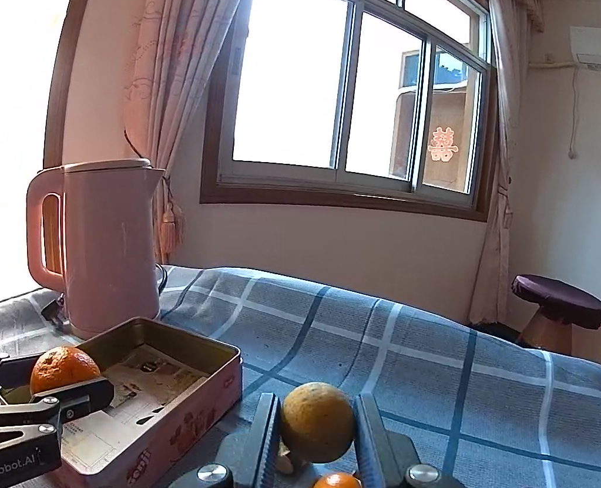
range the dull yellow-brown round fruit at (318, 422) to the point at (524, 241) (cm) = 266.5
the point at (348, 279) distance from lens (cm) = 166.4
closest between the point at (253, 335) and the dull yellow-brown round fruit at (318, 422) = dull yellow-brown round fruit at (318, 422)
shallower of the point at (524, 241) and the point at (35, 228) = point at (35, 228)
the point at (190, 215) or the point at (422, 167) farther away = point at (422, 167)
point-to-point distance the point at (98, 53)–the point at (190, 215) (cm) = 67.3
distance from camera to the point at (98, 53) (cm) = 92.4
